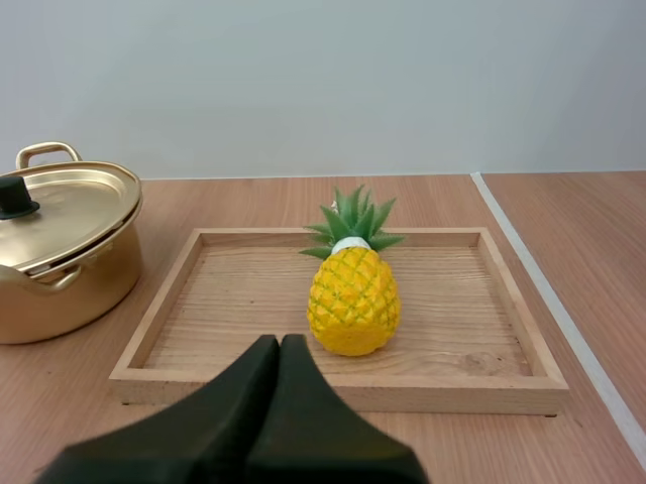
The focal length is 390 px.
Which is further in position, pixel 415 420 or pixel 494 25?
pixel 494 25

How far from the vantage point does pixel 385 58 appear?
39.9 cm

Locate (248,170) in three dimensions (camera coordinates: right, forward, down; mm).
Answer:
(-94, 482, -93)

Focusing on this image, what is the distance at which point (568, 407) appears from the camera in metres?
0.23

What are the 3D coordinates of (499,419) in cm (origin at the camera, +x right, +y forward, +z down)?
(9.9, 22.2, 10.0)

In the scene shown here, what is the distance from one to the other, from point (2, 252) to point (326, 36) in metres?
0.33

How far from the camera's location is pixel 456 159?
0.46 metres

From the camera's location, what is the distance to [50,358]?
270 mm

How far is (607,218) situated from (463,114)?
179mm

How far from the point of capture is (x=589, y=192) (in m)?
0.42

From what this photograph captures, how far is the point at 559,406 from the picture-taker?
8.58 inches

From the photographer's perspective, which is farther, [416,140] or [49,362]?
[416,140]

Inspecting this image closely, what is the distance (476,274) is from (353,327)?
142 mm

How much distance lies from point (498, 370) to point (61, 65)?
50.3cm

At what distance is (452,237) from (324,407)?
0.946 feet

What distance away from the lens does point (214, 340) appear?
0.878ft

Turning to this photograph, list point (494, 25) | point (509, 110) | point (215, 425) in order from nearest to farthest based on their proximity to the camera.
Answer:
point (215, 425), point (494, 25), point (509, 110)

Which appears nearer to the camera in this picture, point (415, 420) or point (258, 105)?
point (415, 420)

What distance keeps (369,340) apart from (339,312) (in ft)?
0.09

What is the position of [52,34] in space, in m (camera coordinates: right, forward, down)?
(-0.277, 0.394, -0.215)

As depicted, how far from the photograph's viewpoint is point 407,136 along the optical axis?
1.471 ft

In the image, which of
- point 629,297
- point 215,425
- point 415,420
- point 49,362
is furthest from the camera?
point 629,297

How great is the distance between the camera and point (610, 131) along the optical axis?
1.427ft
